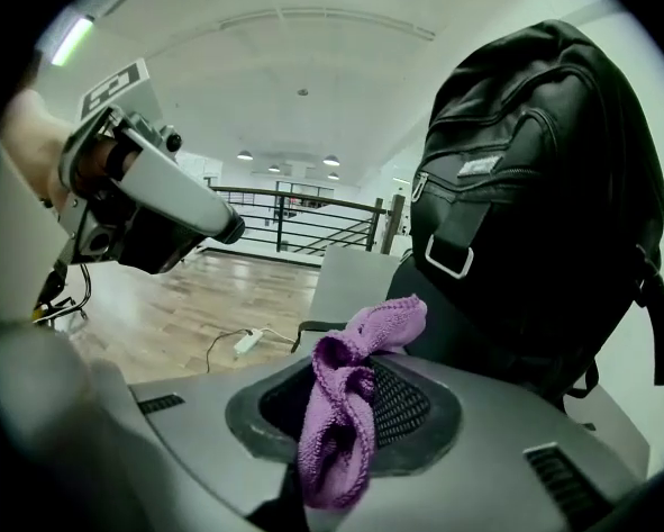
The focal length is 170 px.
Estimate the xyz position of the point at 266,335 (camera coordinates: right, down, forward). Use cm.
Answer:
(-51.7, 54.3, 124.5)

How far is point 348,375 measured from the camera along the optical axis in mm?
84

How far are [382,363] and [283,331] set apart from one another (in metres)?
1.396

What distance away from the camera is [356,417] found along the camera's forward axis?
7.0cm

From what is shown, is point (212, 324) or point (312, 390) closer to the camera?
point (312, 390)

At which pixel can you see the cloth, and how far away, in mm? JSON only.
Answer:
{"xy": [370, 331], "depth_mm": 97}

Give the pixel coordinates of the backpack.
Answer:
(545, 180)

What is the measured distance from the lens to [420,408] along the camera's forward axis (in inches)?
1.95

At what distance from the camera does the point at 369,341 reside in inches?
3.70

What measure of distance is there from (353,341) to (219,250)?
3.066 metres

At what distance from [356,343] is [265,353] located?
124.9 centimetres

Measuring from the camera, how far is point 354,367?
0.087 meters

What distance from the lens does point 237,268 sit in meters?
2.140

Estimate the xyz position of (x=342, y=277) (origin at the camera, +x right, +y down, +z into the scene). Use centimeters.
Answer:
(3.5, 4.0, 59.0)

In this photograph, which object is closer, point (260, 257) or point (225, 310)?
point (225, 310)

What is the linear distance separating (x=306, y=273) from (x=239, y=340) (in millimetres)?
1329

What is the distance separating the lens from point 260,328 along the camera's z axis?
1.289 m

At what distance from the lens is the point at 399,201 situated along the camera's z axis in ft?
7.414
